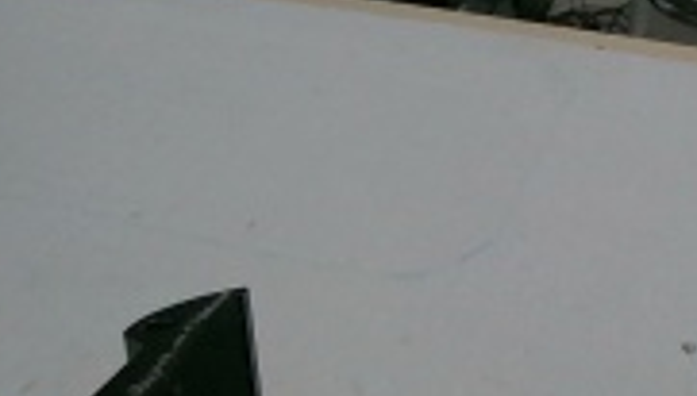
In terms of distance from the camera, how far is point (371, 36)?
409mm

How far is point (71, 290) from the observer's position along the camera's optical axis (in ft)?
0.830

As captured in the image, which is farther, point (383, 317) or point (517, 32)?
point (517, 32)

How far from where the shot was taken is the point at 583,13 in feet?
6.747

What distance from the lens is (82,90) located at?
0.369m

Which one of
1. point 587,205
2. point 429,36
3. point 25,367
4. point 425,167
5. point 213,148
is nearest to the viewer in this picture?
point 25,367

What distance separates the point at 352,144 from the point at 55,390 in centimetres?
14.1

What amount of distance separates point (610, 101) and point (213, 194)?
0.164 meters

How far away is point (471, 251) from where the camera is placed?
25.7cm

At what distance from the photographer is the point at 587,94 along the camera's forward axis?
13.64 inches

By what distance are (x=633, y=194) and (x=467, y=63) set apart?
12.4cm

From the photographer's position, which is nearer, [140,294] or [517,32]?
[140,294]

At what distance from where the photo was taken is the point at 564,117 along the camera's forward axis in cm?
32.9

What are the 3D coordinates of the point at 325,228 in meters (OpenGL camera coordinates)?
(-0.006, -0.010, -0.272)

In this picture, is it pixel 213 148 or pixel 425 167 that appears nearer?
pixel 425 167

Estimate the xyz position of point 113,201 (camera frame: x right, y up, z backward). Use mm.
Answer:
(-75, -2, -294)

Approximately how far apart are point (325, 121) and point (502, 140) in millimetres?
69

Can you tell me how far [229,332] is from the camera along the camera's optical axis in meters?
0.099

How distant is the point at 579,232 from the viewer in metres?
0.261

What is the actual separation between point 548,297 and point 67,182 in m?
0.169

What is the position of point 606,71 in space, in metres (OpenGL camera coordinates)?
(0.115, 0.057, -0.366)

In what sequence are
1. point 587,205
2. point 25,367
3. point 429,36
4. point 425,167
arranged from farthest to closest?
point 429,36 → point 425,167 → point 587,205 → point 25,367

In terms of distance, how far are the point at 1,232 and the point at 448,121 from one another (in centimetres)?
15.8
